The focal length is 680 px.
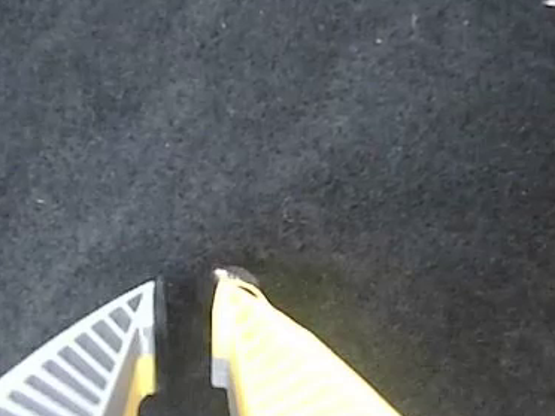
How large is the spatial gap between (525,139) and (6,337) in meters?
0.104

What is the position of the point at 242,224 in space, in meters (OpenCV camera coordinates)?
(-0.007, 0.003, 0.127)

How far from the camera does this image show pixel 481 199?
0.431 ft

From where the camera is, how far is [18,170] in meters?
0.121

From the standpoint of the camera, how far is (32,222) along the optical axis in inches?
4.83

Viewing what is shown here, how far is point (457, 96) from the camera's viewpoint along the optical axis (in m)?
0.129

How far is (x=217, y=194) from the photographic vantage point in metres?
0.126

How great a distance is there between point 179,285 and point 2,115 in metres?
0.046

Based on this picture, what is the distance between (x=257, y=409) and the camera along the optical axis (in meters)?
0.096

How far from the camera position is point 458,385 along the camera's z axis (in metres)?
0.135

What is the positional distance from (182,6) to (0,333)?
7.0 centimetres

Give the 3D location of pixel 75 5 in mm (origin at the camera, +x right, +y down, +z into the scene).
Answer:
(-36, -37, 119)

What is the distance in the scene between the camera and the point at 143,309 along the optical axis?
0.367ft

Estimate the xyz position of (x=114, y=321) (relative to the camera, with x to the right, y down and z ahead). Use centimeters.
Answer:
(-2.7, 1.9, 11.1)

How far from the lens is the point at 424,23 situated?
0.126m

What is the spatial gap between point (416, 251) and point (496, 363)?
0.087 ft

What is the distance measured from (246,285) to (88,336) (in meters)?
0.031

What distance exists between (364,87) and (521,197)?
36 mm
